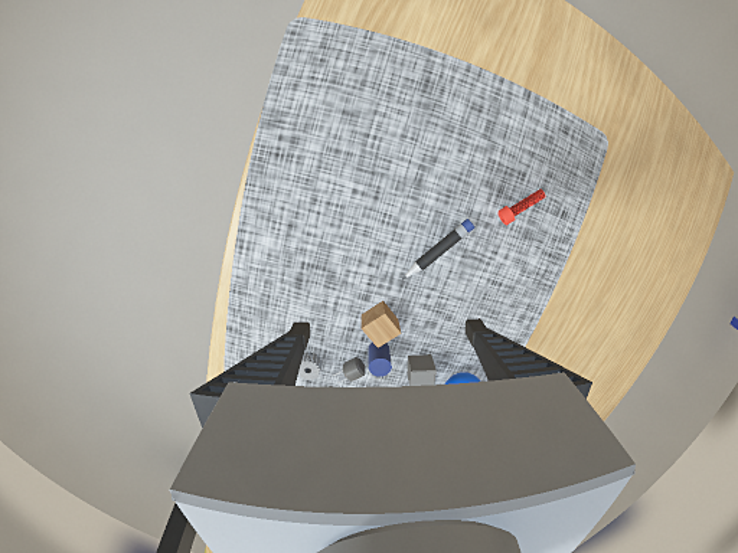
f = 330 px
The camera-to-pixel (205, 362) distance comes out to 152.2 cm.
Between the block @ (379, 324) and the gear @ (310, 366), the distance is 10.8 cm.
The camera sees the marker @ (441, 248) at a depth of 35.1 cm.
